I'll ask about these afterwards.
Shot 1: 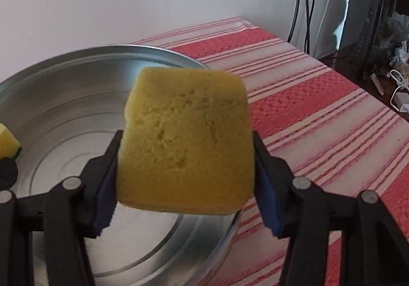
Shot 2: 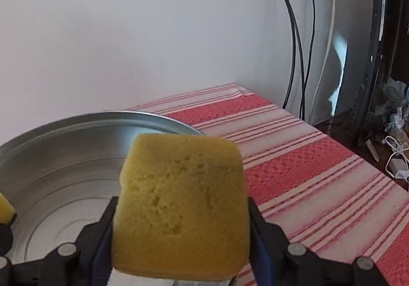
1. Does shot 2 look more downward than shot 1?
no
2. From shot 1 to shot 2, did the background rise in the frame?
no
